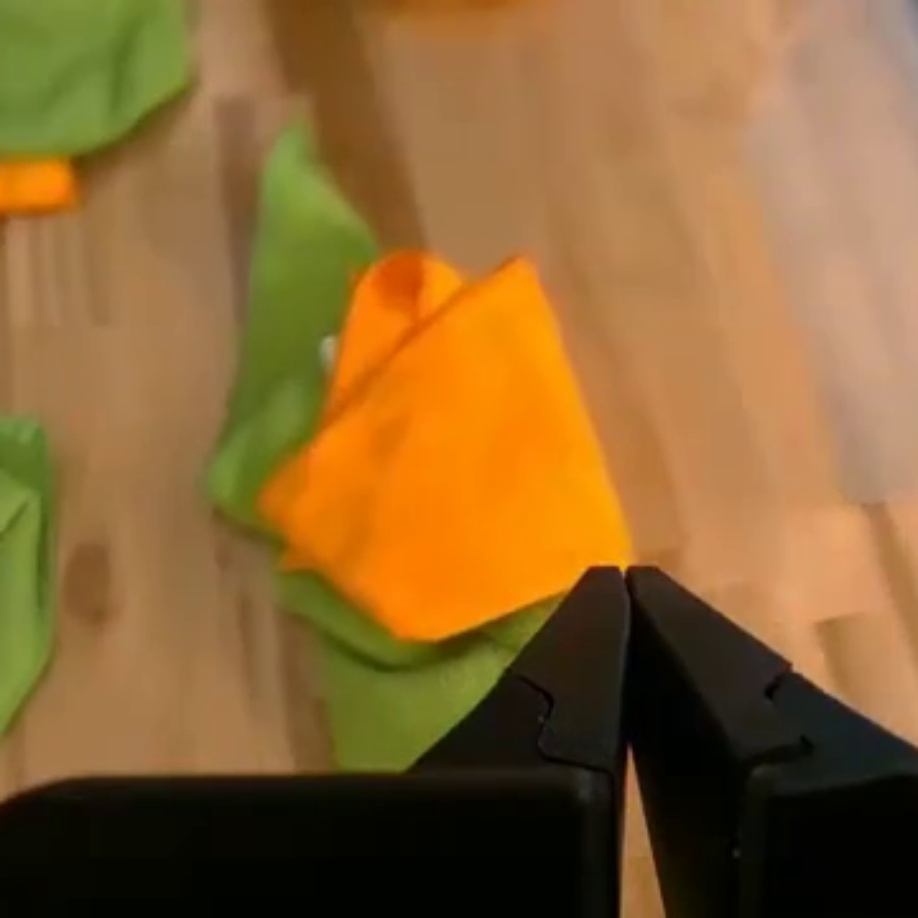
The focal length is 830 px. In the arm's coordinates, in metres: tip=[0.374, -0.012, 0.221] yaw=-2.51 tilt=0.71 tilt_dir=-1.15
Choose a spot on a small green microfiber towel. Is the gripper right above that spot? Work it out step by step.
Small green microfiber towel: at (404, 687)
Where the gripper would land: (474, 697)
Offset right in the picture ≈ -0.028 m
Offset up in the picture ≈ 0.001 m
Picture right, in the arm's axes = (cos(yaw), sin(yaw)) = (cos(-2.51), sin(-2.51)) = (-0.807, -0.590)
Picture up, in the arm's axes = (-sin(yaw), cos(yaw)) = (0.590, -0.807)
Move = offset right · picture right + offset up · picture up = -0.028 · (-0.807, -0.590) + 0.001 · (0.590, -0.807) = (0.023, 0.016) m
New position = tip + move = (0.374, -0.012) + (0.023, 0.016) = (0.397, 0.004) m
Distance to move = √(0.023² + 0.016²) = 0.028 m
Lined up (within 0.02 m)? 0.028 ≥ 0.02, so no
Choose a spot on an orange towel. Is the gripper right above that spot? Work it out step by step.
Orange towel: at (439, 501)
Where the gripper would land: (474, 697)
Offset right in the picture ≈ -0.019 m
Offset up in the picture ≈ 0.065 m
Picture right, in the arm's axes = (cos(yaw), sin(yaw)) = (cos(-2.51), sin(-2.51)) = (-0.807, -0.590)
Picture up, in the arm's axes = (-sin(yaw), cos(yaw)) = (0.590, -0.807)
Move = offset right · picture right + offset up · picture up = -0.019 · (-0.807, -0.590) + 0.065 · (0.590, -0.807) = (0.054, -0.041) m
New position = tip + move = (0.374, -0.012) + (0.054, -0.041) = (0.428, -0.053) m
Distance to move = √(0.054² + (-0.041)²) = 0.068 m
Lined up (within 0.02 m)? 0.068 ≥ 0.02, so no
